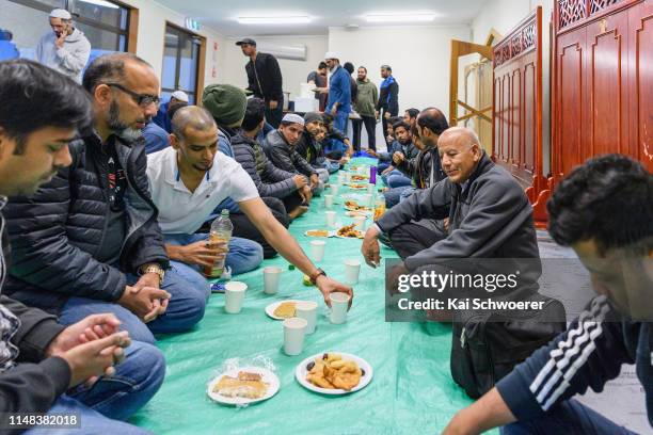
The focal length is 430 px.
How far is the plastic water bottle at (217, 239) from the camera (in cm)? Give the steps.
Opposite edges: (225, 209), (212, 278)
Real span ≈ 35.4 cm
Span in pixels = √((225 − 212)² + (278 − 209)²) = 70 px
Distance from the camera = focal length × real span ÷ span in pixels = 430 × 35.4 ÷ 70 = 217.5 cm
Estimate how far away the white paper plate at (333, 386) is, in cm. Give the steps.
Opposite edges: (294, 373), (372, 373)
Real span ≈ 24.0 cm
Span in pixels = 372 − 294 = 78 px
Distance from the camera = focal length × real span ÷ span in pixels = 430 × 24.0 ÷ 78 = 132.3 cm
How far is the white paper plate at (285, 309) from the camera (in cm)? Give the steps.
Opposite edges: (265, 311), (301, 301)
Real span ≈ 15.7 cm
Span in pixels = √((301 − 265)² + (311 − 301)²) = 37 px
Distance from the camera = focal length × real span ÷ span in pixels = 430 × 15.7 ÷ 37 = 182.5 cm
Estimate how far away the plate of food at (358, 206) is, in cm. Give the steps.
Opposite edges: (345, 207), (370, 208)
Real span ≈ 22.4 cm
Span in pixels = √((370 − 345)² + (208 − 207)²) = 25 px
Distance from the camera = focal length × real span ÷ span in pixels = 430 × 22.4 ÷ 25 = 385.3 cm
